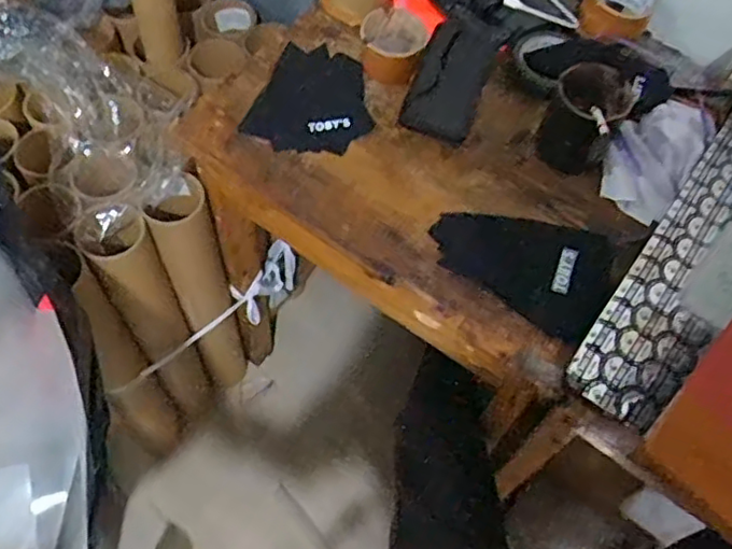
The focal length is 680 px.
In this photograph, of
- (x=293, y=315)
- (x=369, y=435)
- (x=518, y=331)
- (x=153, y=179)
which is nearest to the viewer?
(x=518, y=331)

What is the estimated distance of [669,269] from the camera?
2.279 feet

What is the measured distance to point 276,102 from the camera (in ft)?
2.736

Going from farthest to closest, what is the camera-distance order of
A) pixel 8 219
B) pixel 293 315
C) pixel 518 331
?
pixel 293 315 > pixel 8 219 > pixel 518 331

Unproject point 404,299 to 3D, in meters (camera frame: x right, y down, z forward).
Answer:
(0.041, 0.027, 0.738)

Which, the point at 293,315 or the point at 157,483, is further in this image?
the point at 293,315

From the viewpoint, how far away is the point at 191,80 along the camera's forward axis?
987mm

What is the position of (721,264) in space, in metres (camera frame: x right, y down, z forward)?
(0.366, -0.011, 0.699)

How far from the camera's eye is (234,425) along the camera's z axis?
50.93 inches

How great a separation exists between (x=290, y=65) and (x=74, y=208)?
0.321 metres

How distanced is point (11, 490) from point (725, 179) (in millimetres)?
795

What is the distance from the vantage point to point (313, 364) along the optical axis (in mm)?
1579

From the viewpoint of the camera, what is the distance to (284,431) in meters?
1.322

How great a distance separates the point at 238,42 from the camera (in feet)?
3.316

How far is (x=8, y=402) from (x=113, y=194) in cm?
29.4

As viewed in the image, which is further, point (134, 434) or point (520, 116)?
point (134, 434)

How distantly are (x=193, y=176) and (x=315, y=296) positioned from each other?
65.7 cm

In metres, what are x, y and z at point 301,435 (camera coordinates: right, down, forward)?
(-0.125, 0.315, 1.331)

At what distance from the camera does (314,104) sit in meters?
0.823

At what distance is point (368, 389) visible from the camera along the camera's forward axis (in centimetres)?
139.0

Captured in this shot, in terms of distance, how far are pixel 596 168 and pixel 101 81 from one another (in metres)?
0.613

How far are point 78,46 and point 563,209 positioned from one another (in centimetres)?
63.9
